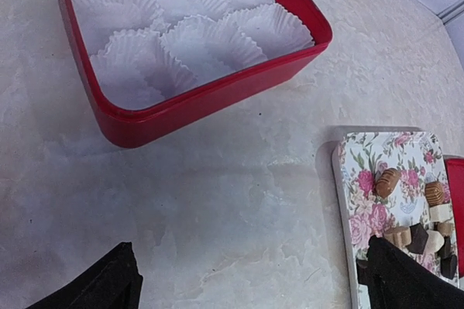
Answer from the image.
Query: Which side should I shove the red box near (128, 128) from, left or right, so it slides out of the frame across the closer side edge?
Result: Right.
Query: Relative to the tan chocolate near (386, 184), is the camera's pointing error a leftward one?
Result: Yes.
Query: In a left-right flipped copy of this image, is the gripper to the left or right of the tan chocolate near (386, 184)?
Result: Right.
